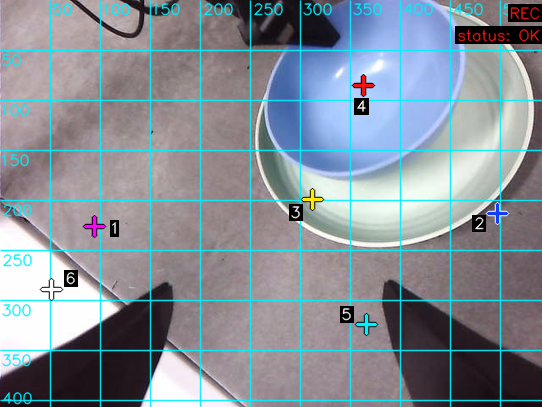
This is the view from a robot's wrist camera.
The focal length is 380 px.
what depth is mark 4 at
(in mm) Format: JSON {"estimate_mm": 306}
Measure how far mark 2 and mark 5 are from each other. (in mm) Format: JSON {"estimate_mm": 118}
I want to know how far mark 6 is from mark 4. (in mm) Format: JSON {"estimate_mm": 356}
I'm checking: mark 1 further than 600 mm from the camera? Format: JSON {"estimate": false}
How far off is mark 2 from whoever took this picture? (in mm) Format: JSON {"estimate_mm": 263}
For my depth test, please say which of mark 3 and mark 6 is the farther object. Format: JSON {"estimate": "mark 6"}
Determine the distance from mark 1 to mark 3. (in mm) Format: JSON {"estimate_mm": 231}
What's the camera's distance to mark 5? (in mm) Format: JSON {"estimate_mm": 271}
